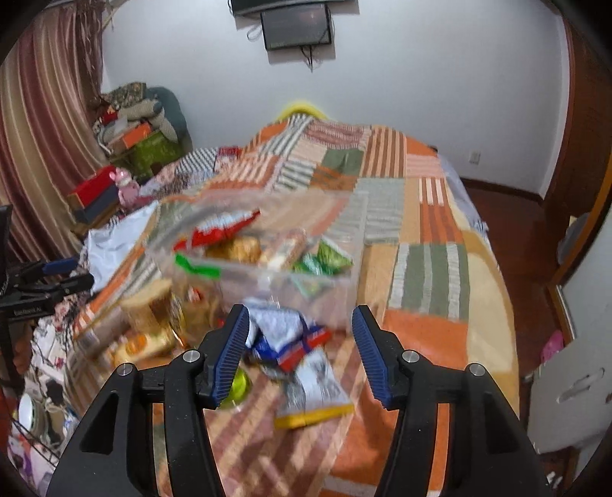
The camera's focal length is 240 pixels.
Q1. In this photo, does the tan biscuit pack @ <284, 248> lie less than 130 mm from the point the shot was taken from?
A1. No

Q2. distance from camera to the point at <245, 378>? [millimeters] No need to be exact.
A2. The distance between the lens and the point at <245, 378> is 189 mm.

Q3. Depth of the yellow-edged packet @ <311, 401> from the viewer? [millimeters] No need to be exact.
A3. The depth of the yellow-edged packet @ <311, 401> is 149 mm.

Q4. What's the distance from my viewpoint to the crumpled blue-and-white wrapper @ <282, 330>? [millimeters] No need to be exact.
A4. In this image, the depth of the crumpled blue-and-white wrapper @ <282, 330> is roughly 185 mm.

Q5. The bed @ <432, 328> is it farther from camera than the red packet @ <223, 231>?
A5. No

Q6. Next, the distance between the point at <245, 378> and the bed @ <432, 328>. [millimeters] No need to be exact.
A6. Measured in 3D, the distance from the point at <245, 378> to the bed @ <432, 328> is 191 mm.

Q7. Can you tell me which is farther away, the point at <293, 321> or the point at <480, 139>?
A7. Comparing how far the point at <293, 321> and the point at <480, 139> are from the camera, the farther is the point at <480, 139>.

